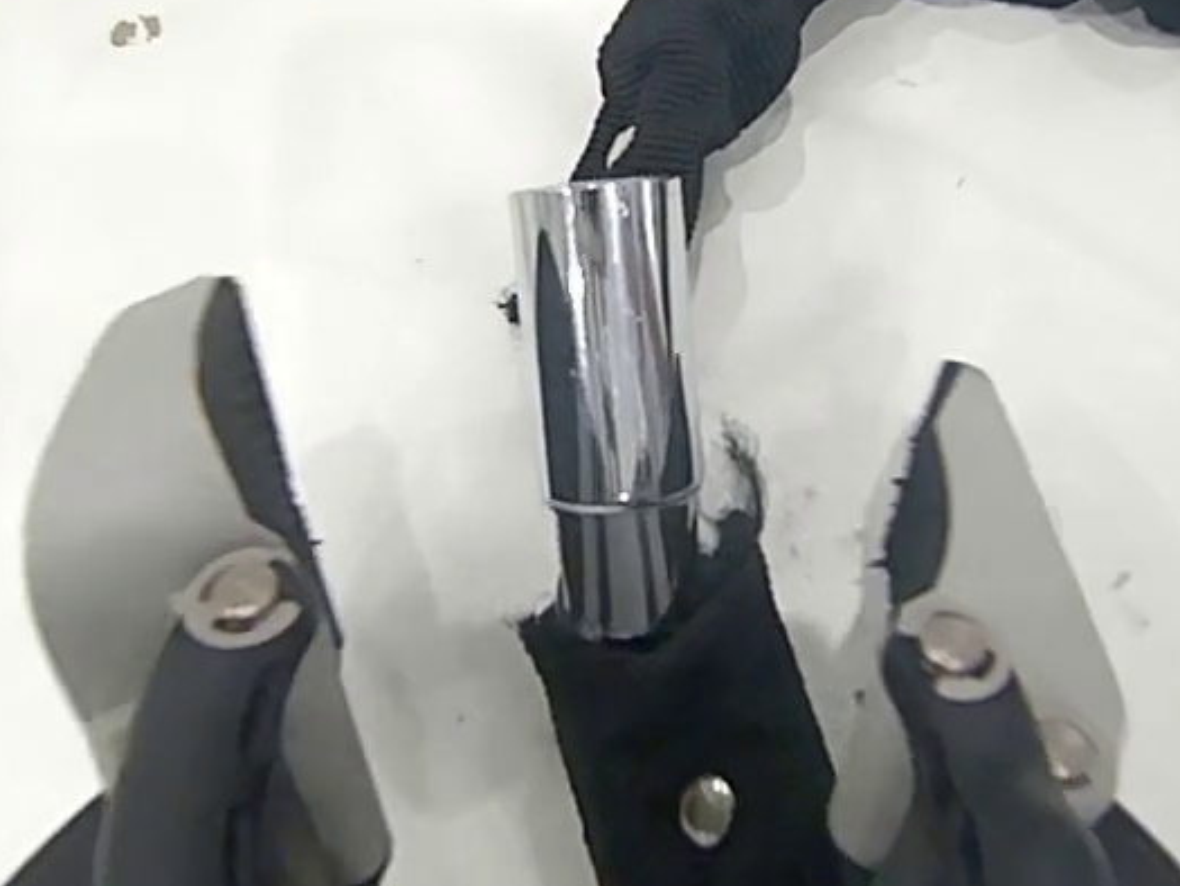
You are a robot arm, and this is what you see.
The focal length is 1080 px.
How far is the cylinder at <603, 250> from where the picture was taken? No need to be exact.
11 centimetres or so.

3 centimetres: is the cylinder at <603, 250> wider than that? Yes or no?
No

